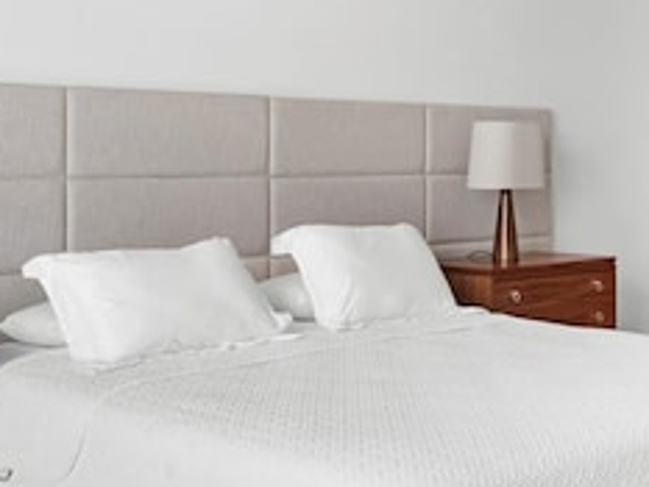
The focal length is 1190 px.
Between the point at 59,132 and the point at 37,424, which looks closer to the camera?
the point at 37,424

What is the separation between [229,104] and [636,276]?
9.52 ft

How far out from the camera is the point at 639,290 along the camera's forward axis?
629cm

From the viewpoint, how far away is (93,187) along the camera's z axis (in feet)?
12.5

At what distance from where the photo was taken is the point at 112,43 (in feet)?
12.9

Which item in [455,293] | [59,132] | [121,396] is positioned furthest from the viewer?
[455,293]

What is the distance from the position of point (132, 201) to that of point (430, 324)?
1.05 metres

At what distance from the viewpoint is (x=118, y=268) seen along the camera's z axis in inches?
131

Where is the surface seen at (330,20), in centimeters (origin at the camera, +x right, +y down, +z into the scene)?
(2, -88, 466)

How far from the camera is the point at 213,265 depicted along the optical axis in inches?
140

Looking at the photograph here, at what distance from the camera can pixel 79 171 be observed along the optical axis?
3.77 meters

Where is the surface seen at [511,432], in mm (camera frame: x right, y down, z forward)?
(364, 369, 2396)

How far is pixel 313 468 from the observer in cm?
219

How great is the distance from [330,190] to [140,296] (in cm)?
144

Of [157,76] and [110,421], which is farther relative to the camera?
[157,76]

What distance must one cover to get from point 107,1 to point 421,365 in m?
1.67

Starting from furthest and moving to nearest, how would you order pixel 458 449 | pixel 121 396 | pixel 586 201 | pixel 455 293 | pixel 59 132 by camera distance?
pixel 586 201
pixel 455 293
pixel 59 132
pixel 121 396
pixel 458 449

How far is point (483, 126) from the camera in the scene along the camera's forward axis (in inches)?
191

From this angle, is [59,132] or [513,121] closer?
[59,132]

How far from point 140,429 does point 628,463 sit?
1.00 meters

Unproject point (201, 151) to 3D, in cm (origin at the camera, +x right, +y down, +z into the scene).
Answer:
(-43, -32, 411)

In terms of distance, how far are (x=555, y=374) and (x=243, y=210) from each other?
157 centimetres

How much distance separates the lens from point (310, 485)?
2165 millimetres
